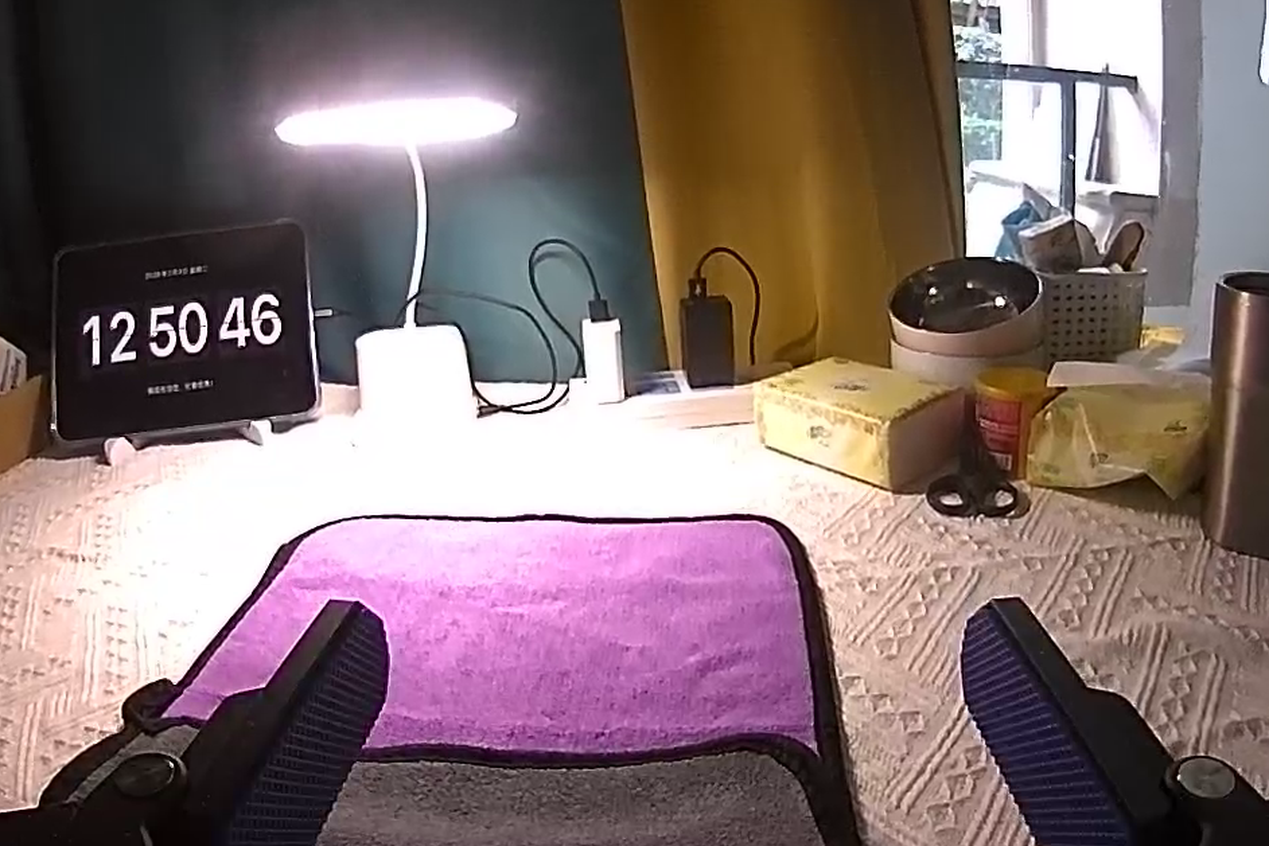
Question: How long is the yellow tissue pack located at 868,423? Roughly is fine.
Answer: It measures roughly 6 inches.

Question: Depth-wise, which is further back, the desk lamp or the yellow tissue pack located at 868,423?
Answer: That's the desk lamp.

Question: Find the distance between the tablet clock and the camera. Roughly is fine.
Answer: 25 inches, roughly.

